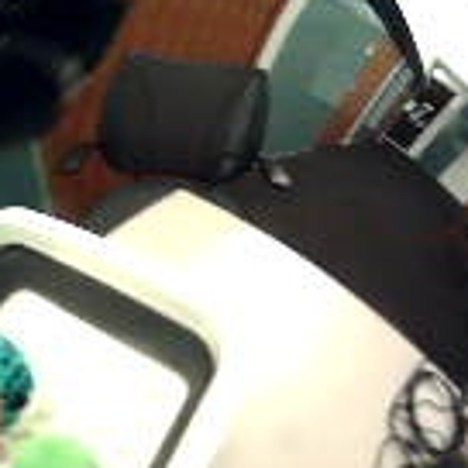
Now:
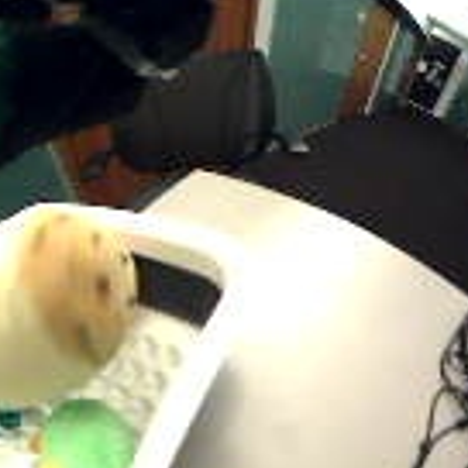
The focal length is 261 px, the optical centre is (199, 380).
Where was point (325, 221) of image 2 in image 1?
[295, 268]
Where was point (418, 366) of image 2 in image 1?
[367, 416]
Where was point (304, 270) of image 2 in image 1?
[273, 318]
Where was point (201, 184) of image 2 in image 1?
[179, 209]
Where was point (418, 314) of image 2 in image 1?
[371, 366]
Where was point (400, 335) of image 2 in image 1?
[355, 387]
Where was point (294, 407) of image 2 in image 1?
[257, 455]
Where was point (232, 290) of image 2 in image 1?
[227, 365]
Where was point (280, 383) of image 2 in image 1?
[246, 432]
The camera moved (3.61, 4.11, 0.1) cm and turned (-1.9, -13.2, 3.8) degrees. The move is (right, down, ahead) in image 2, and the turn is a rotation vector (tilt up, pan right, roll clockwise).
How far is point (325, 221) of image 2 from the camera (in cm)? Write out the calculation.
Same point in image 1: (295, 268)
Lens distortion: too large to triangulate
Depth by eye ≈ 36.4 cm
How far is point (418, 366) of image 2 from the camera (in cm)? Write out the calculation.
Same point in image 1: (367, 416)
Lens distortion: too large to triangulate
Depth by eye ≈ 26.4 cm
